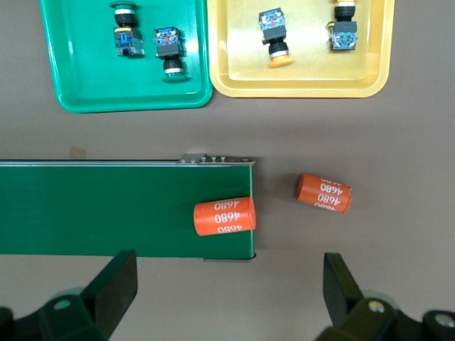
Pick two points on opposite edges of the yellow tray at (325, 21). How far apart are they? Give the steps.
Actual size ≈ 26.4 cm
Opposite edges: (208, 21), (391, 21)
Apparent size = 391 - 208 = 183 px
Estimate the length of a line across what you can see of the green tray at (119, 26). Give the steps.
Actual size ≈ 24.8 cm
Opposite edges: (44, 30), (206, 22)
Apparent size = √((206 - 44)² + (30 - 22)²) = 162 px
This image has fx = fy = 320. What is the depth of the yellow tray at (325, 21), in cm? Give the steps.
Depth = focal length × actual size / apparent size = 320 × 26.4 / 183 = 46.2 cm
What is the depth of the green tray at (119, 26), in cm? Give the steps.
Depth = focal length × actual size / apparent size = 320 × 24.8 / 162 = 49.0 cm
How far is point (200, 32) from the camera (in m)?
0.49
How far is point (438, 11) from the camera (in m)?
0.47
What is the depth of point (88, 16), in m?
0.50
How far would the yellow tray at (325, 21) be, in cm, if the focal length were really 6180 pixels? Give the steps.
Depth = focal length × actual size / apparent size = 6180 × 26.4 / 183 = 891.5 cm
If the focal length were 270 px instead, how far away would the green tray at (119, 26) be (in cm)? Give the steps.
Depth = focal length × actual size / apparent size = 270 × 24.8 / 162 = 41.3 cm
